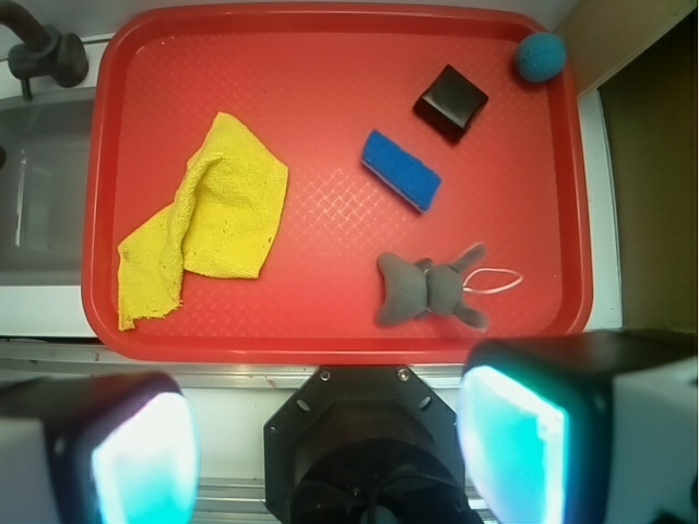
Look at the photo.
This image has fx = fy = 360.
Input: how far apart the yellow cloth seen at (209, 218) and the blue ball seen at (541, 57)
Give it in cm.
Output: 30.3 cm.
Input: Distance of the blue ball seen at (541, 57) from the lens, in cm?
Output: 27.9 cm.
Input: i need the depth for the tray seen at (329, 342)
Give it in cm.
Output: 28.7 cm.
